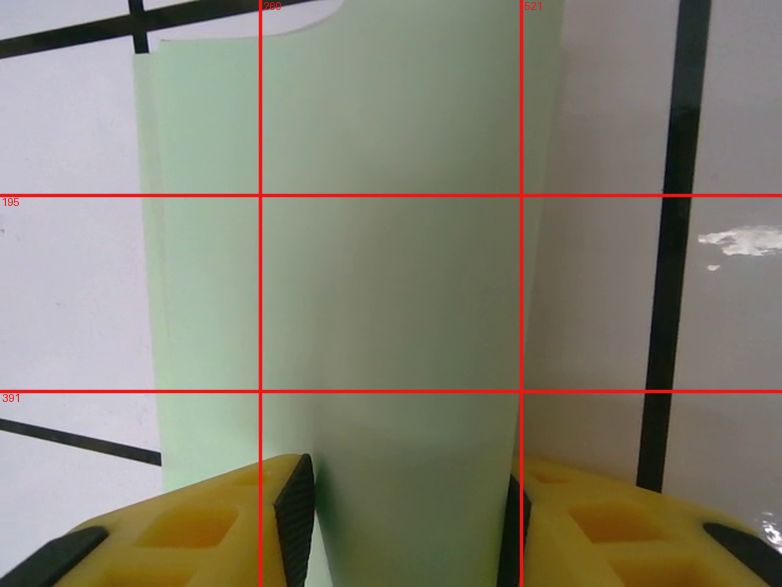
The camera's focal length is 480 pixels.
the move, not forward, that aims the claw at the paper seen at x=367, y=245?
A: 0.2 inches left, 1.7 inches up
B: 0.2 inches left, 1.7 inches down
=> A
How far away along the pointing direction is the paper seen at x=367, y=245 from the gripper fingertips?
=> 0.6 inches
